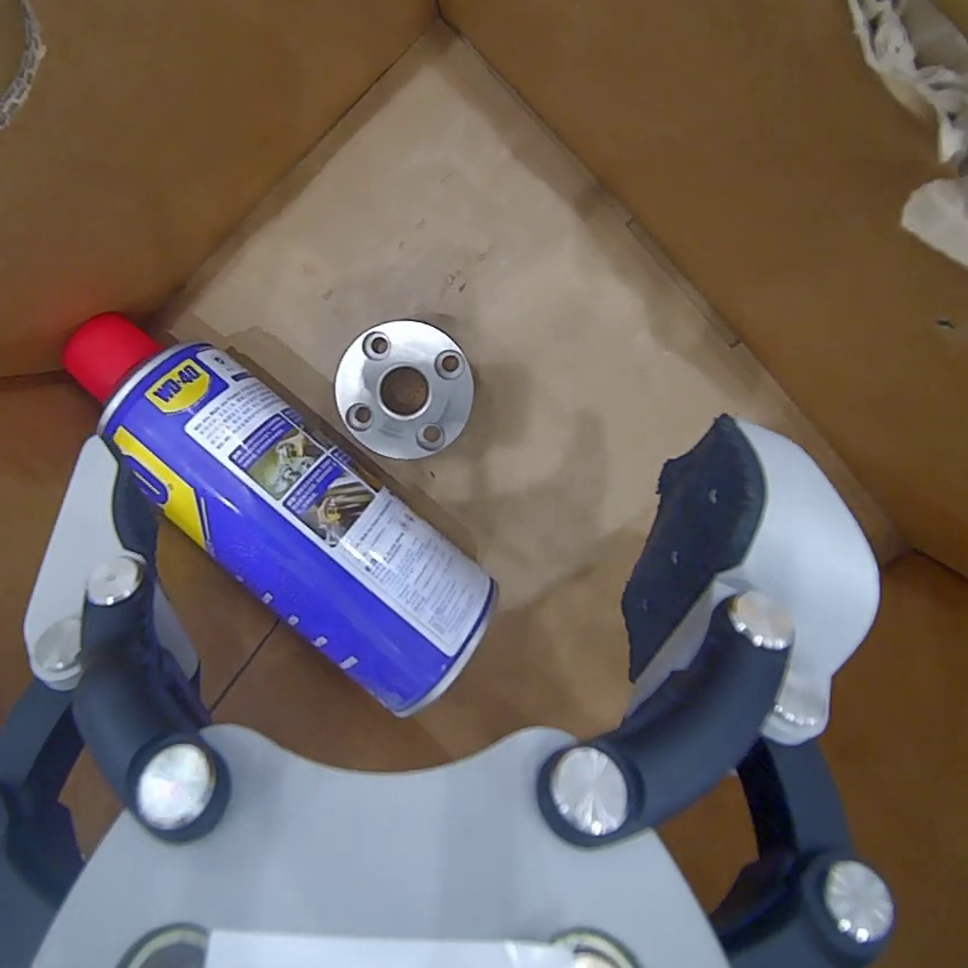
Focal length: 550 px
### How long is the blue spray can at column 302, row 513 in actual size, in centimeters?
15.7

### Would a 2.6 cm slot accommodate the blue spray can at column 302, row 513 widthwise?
nope

